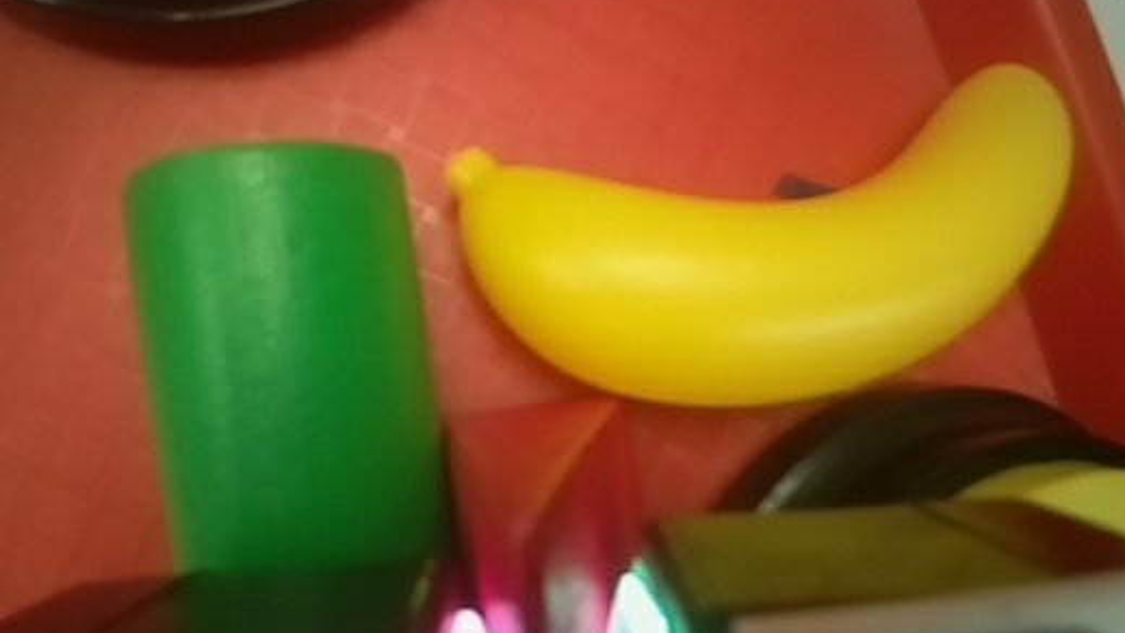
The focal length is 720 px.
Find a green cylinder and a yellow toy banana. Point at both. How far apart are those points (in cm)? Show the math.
Green cylinder: at (285, 354), depth: about 6.9 cm
Yellow toy banana: at (764, 278), depth: about 8.5 cm
Gap across the image: about 5.2 cm
Depth gap = 8.5 - 6.9 = 1.6 cm
Total distance = sqrt(gap across the image^2 + depth gap^2) = sqrt(5.2^2 + 1.6^2) = 5.4 cm
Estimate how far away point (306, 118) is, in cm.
9.4
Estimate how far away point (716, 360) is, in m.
0.09
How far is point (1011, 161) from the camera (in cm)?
9.0
